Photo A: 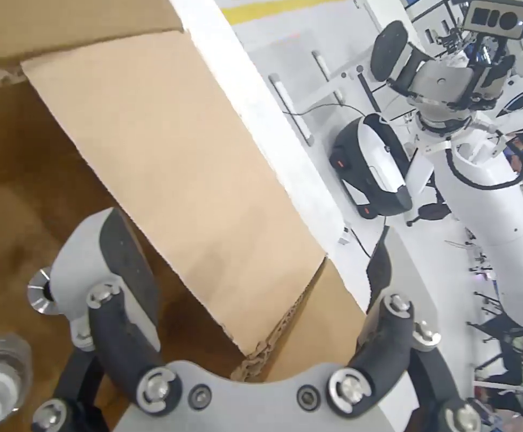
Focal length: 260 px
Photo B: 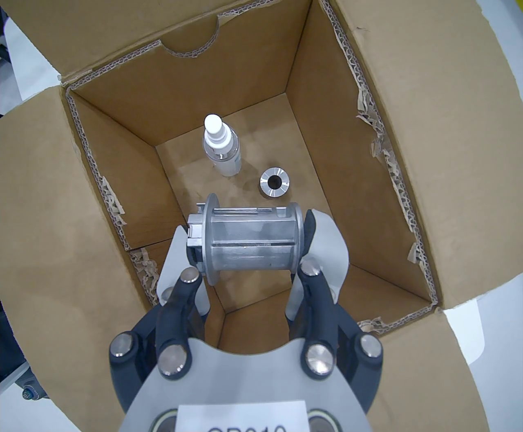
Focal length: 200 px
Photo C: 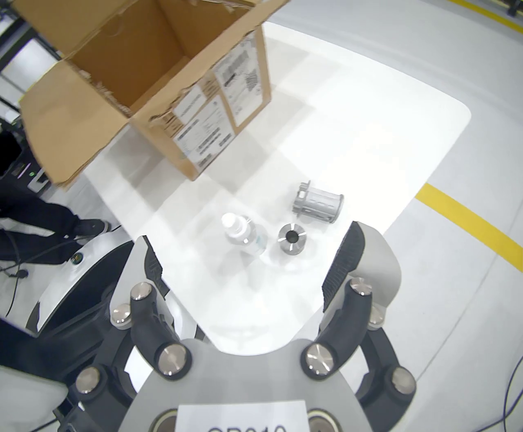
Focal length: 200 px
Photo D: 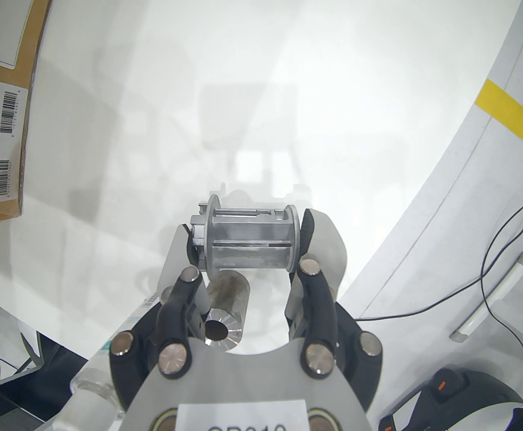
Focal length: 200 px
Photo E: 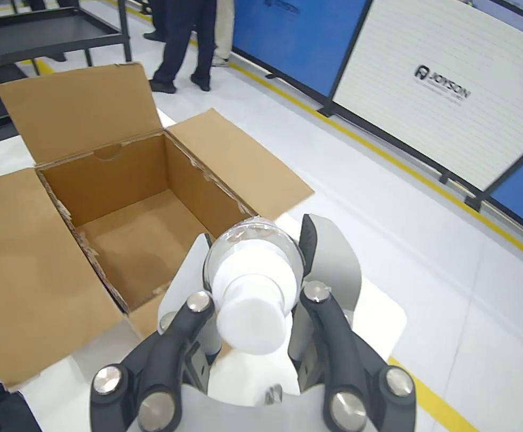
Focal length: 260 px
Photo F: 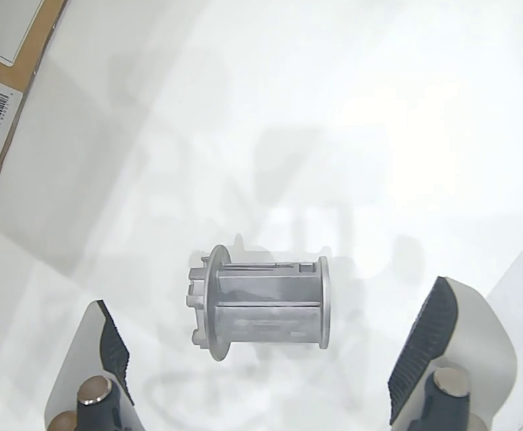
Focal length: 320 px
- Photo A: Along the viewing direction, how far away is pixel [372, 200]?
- I'd say 175.1 cm.
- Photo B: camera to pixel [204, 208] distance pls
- 11.5 cm from the camera.
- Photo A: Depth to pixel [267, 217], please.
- Depth: 21.1 cm.
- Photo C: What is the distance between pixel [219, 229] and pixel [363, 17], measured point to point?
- They're about 192.8 cm apart.
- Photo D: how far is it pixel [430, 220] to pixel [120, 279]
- I get 93.1 cm.
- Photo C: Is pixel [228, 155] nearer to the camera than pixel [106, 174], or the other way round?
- pixel [228, 155]
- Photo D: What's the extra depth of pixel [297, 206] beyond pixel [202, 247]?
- 4.5 cm farther.
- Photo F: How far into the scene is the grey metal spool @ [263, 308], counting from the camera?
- Close to 13.3 cm.
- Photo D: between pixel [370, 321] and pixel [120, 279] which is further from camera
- Pixel [370, 321] is farther.
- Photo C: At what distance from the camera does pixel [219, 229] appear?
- Depth: 35.0 cm.
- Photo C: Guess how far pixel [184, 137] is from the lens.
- 30.9 cm from the camera.
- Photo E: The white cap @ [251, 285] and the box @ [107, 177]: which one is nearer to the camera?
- Going with the white cap.
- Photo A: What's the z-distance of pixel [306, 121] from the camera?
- Roughly 171.3 cm.
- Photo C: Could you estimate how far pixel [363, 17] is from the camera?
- Maybe 127.2 cm.
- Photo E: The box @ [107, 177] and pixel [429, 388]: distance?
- roughly 140.3 cm
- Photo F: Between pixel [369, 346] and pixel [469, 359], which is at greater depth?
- It would be pixel [369, 346].
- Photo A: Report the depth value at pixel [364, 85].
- Roughly 262.2 cm.
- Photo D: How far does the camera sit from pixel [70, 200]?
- 16.7 cm, roughly.
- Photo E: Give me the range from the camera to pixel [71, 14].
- Approximately 87.1 cm.
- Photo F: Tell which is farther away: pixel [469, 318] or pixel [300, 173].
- The farther one is pixel [300, 173].
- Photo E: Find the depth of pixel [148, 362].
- About 6.9 cm from the camera.
